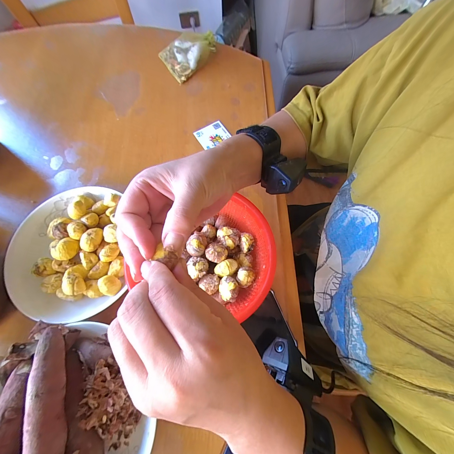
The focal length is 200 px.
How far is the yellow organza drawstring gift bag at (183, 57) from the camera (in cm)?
40.7
